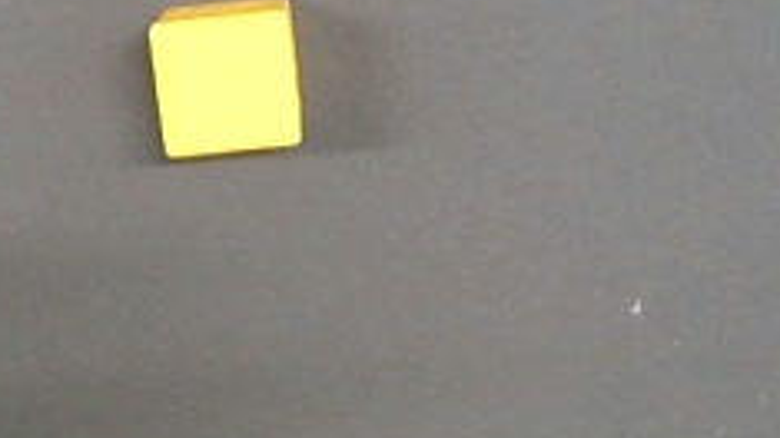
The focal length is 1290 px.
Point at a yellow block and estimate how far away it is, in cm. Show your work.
Pixel: (227, 54)
Endpoints: (218, 6), (234, 151)
Span in the image = sqrt((234 - 218)^2 + (151 - 6)^2) = 146 px
True span: about 5.3 cm
Distance = focal length * true span / span in the image = 1290 * 5.3 / 146 = 46.8 cm
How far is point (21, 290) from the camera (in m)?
0.542
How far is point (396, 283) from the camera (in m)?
0.533
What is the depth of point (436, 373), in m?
0.541
